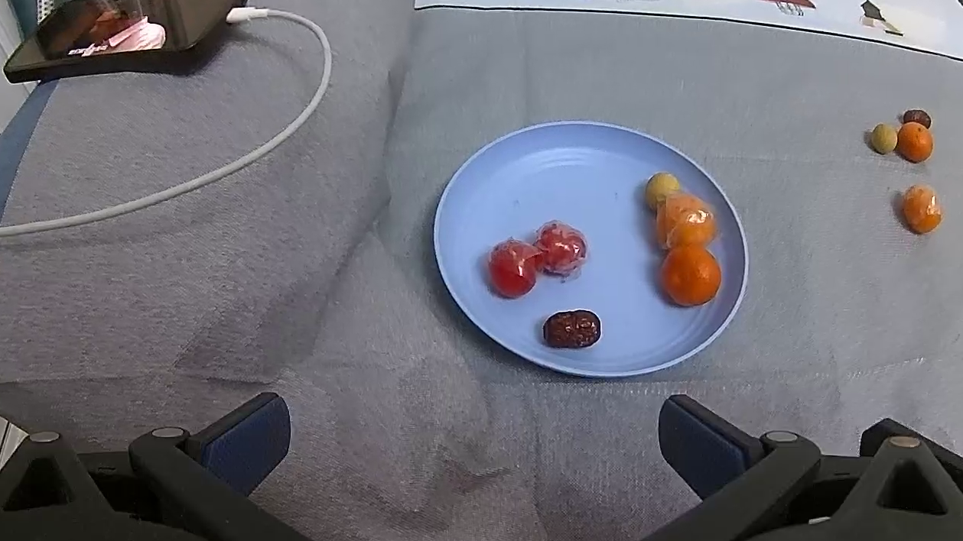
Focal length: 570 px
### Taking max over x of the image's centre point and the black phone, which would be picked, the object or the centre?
the centre

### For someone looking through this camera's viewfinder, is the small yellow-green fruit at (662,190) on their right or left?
right

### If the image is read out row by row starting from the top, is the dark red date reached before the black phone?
no

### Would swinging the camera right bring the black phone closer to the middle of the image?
no

